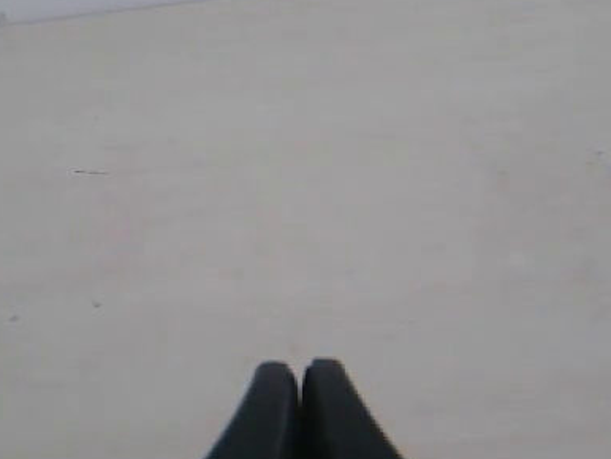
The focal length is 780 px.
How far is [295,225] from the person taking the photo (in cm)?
40.6

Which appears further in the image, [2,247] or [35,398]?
[2,247]

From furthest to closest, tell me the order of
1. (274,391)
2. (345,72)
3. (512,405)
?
(345,72) > (512,405) > (274,391)

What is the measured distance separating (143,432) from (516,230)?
0.199m

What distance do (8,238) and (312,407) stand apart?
36.2 centimetres

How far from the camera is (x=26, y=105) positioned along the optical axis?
0.540 metres

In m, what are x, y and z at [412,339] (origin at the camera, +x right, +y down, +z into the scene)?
(0.046, 0.047, 0.337)

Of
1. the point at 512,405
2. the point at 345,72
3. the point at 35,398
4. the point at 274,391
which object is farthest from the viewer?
the point at 345,72

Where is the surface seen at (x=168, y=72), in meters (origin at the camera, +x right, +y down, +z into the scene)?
(-0.098, -0.113, 0.558)

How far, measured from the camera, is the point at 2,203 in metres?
0.450

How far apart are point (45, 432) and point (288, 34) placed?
1.190 feet

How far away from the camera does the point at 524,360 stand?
1.054ft

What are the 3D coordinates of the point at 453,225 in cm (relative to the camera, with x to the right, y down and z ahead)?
(7.4, -0.2, 39.2)

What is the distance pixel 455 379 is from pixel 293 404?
229 millimetres

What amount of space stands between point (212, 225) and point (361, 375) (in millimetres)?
131

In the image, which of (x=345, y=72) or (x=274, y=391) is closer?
(x=274, y=391)

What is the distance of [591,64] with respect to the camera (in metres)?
0.501

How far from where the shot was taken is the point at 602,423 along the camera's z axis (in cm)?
29.5

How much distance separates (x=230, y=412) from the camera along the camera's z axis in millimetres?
317

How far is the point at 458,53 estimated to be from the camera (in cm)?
53.2

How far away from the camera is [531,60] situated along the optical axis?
0.511 meters

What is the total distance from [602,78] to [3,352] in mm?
377

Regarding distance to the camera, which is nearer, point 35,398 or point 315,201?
point 35,398
